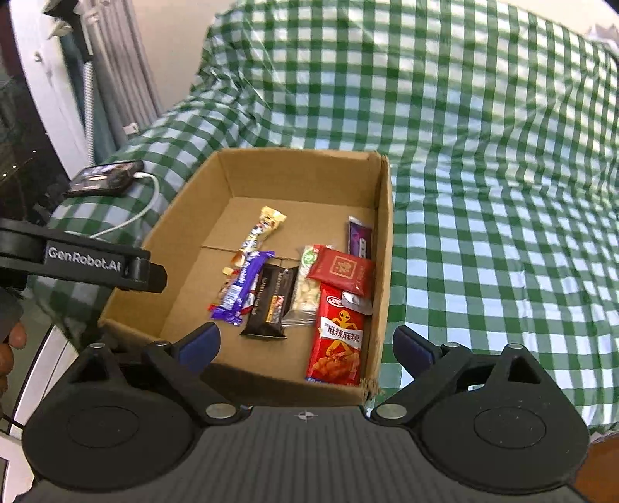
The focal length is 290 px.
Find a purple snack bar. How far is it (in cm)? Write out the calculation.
Location: (228, 311)
Opposite edges: (225, 320), (259, 251)
Apparent size = √((259 − 225)² + (320 − 251)²) = 77 px
Physical size ≈ 9.8 cm
Distance = focal length × physical size ÷ apparent size = 290 × 9.8 ÷ 77 = 36.9 cm
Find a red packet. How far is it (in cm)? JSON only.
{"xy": [351, 273], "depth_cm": 33.9}
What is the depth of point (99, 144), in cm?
68.1
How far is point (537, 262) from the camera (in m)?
0.384
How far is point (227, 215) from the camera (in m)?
0.479
